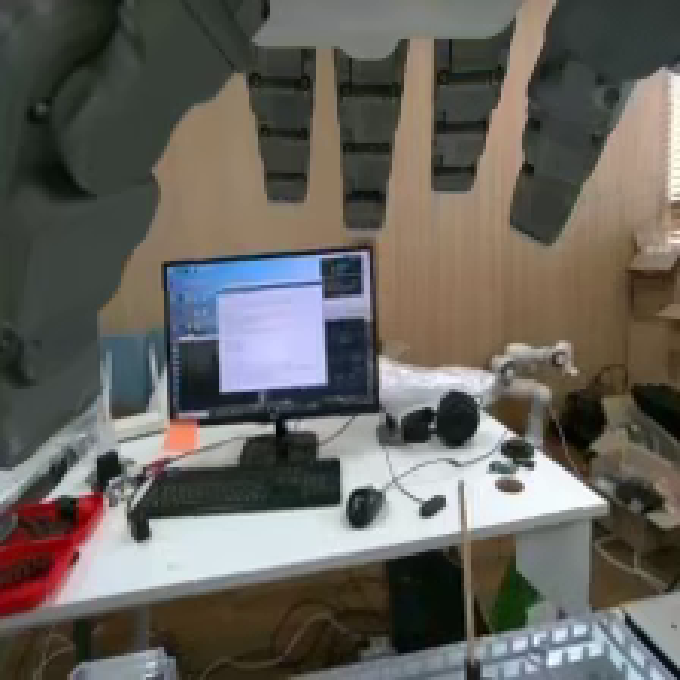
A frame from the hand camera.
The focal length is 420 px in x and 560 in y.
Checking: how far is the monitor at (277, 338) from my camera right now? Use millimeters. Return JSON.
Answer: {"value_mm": 1070}
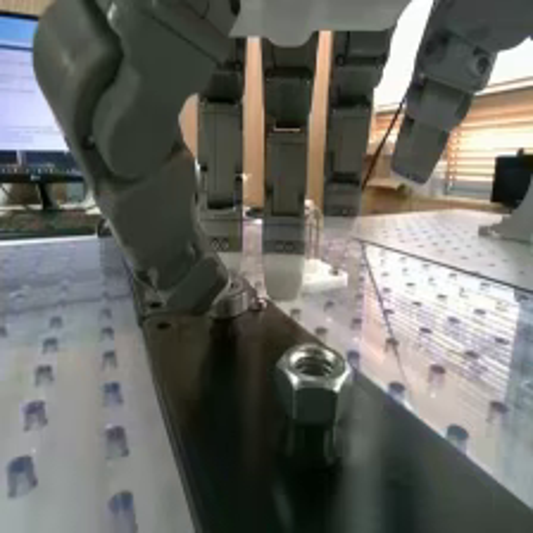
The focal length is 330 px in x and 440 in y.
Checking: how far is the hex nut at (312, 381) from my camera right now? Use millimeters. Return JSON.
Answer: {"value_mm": 81}
